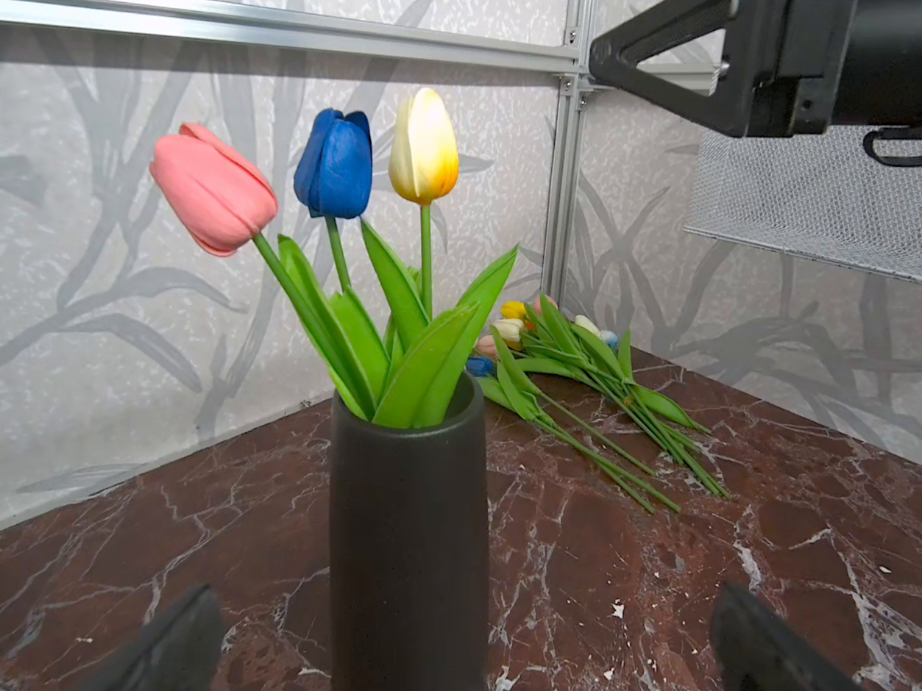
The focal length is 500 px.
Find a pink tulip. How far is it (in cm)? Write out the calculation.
Location: (220, 195)
Edge pixels: (174, 212), (246, 159)
Span in pixels = sqrt((246 - 174)^2 + (212 - 159)^2) = 89 px
True span: about 3.3 cm
Distance = focal length * true span / span in pixels = 500 * 3.3 / 89 = 18.5 cm
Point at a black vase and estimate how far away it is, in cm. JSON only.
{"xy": [406, 476], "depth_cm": 21.6}
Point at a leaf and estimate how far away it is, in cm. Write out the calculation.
Location: (421, 363)
Edge pixels: (387, 426), (450, 310)
Span in pixels = sqrt((450 - 387)^2 + (426 - 310)^2) = 132 px
True span: about 5.7 cm
Distance = focal length * true span / span in pixels = 500 * 5.7 / 132 = 21.6 cm
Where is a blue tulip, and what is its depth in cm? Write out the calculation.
Location: (332, 170)
Edge pixels: (300, 160), (372, 166)
Span in pixels = sqrt((372 - 300)^2 + (166 - 160)^2) = 72 px
True span: about 3.1 cm
Distance = focal length * true span / span in pixels = 500 * 3.1 / 72 = 21.5 cm
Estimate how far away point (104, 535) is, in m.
0.43
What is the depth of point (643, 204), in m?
0.78
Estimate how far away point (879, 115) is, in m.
0.21
